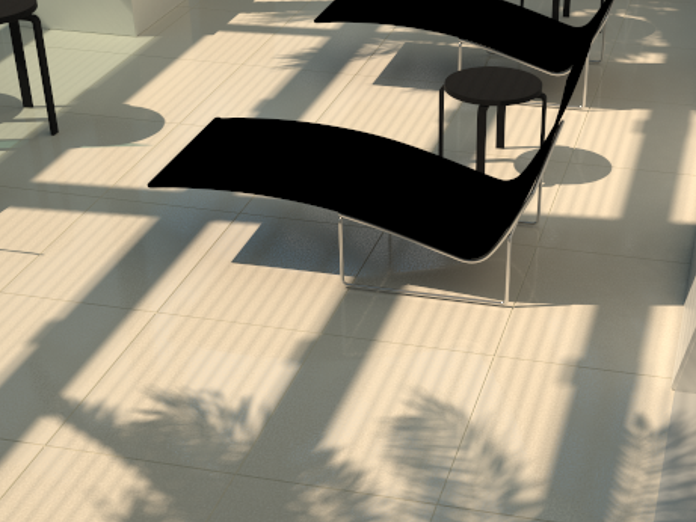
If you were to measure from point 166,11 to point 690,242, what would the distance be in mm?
5124

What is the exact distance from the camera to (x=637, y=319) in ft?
20.3

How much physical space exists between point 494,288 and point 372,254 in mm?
719

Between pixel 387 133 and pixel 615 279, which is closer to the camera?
pixel 615 279

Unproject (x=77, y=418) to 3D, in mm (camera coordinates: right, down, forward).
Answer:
(-1131, 667, 5577)

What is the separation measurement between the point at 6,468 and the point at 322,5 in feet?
20.4

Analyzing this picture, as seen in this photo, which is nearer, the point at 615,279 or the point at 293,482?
the point at 293,482

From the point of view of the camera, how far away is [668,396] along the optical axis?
5.60 metres

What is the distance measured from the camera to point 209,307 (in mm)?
6407

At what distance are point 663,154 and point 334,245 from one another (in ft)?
7.44

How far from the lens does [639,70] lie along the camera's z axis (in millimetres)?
9267

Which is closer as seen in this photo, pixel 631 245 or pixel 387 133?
pixel 631 245

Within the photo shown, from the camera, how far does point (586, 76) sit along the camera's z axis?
8.49 m

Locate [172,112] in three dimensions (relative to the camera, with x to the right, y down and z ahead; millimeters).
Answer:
(-1107, -929, 8693)

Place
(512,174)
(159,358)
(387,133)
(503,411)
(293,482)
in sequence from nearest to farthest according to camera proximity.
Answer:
(293,482)
(503,411)
(159,358)
(512,174)
(387,133)

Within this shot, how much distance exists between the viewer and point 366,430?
5.43m

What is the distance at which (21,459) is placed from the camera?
5327mm

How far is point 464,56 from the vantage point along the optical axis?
9.57 meters

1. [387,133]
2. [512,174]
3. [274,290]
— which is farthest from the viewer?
[387,133]

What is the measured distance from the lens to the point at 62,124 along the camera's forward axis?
8537 millimetres

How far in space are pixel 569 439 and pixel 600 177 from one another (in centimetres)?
269

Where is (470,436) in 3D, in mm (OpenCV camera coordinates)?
(504, 725, 5373)

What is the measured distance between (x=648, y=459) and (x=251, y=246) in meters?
2.61
